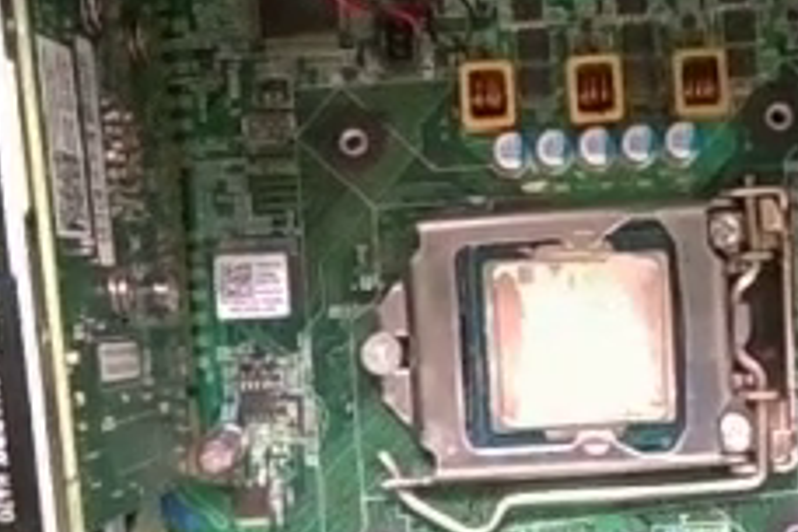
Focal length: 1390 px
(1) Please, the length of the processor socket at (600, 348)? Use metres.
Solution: Approx. 0.075 meters.
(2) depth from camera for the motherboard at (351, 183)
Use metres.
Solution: Approx. 0.245 meters.
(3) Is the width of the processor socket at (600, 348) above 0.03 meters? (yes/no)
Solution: Yes.
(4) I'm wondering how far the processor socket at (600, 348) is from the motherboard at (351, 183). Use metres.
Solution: Approx. 0.053 meters.
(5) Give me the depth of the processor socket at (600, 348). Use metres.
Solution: Approx. 0.242 meters.
